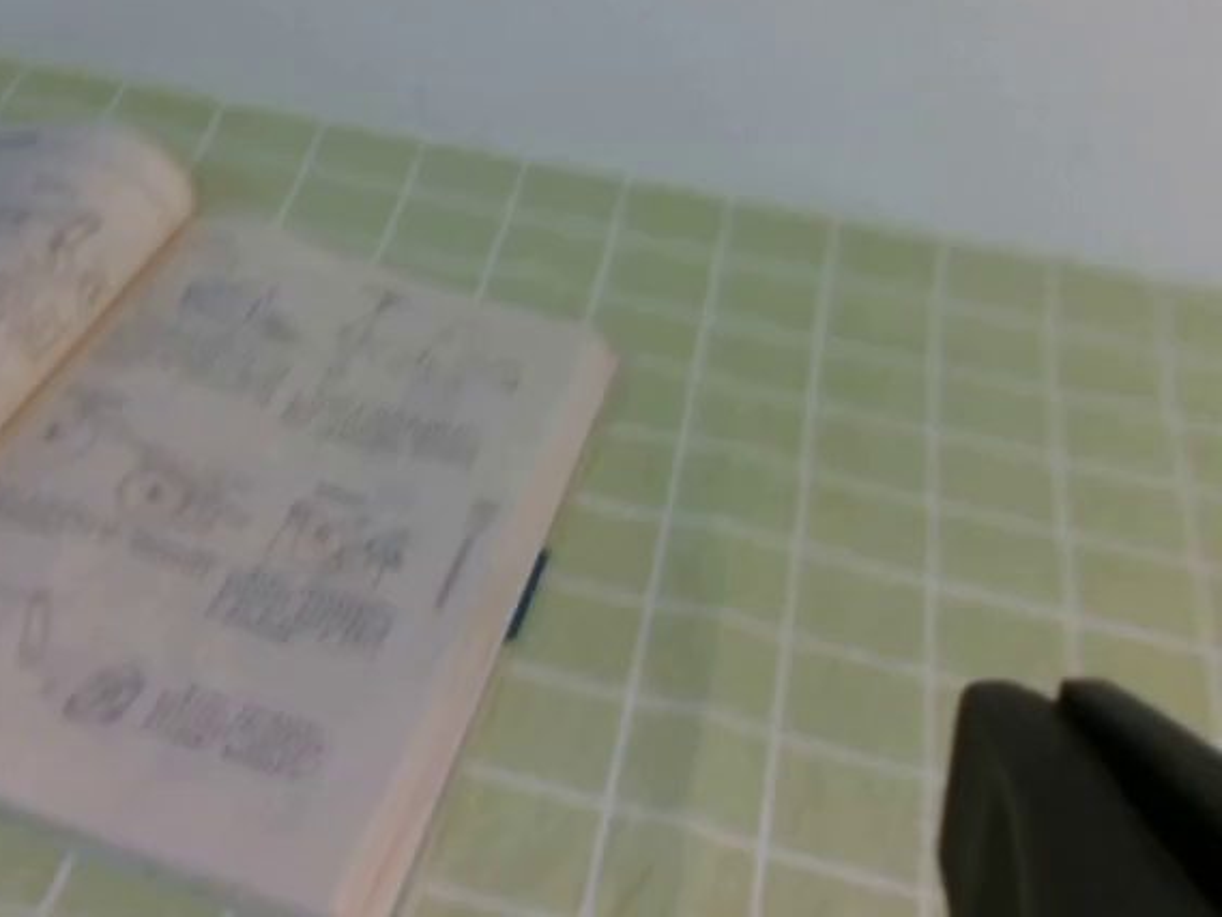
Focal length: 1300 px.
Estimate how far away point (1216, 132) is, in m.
0.546
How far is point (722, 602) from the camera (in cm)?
45.2
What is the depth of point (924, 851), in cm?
39.7
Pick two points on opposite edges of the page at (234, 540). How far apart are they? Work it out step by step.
Actual size ~ 16.7 cm
Endpoints: (14, 443), (454, 638)
Size in pixels = sqrt((454 - 14)**2 + (638 - 443)**2) = 481 px
